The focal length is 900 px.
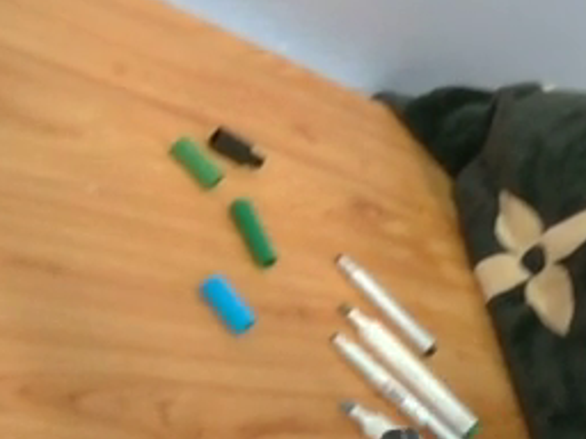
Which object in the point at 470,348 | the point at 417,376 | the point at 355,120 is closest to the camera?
the point at 417,376

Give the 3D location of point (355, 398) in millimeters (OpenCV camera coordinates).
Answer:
(33, 97, 480)

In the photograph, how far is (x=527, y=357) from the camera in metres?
0.60

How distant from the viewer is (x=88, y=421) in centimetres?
36.2

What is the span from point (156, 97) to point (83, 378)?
22.9 centimetres

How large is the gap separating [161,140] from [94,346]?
0.17 m

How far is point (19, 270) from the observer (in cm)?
39.7

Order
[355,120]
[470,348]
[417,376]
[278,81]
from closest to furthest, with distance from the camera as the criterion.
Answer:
[417,376]
[470,348]
[278,81]
[355,120]

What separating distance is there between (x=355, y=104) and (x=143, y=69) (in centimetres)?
23.0

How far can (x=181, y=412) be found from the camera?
1.300ft

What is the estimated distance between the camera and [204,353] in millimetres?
432

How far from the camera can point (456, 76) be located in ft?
2.79

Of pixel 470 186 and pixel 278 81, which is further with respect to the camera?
pixel 470 186

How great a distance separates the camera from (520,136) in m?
0.71

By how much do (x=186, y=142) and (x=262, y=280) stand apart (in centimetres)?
8.9

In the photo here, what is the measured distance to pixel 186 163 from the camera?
1.733ft

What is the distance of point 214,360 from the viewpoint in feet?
1.42

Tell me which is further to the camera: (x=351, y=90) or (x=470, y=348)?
(x=351, y=90)

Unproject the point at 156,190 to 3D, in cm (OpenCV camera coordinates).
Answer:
(-6.9, -1.3, 49.7)

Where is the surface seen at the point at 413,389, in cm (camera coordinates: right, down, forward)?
(7.0, 10.0, 51.9)

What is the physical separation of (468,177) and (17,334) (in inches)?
18.30

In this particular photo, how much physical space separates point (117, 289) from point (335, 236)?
0.19 meters
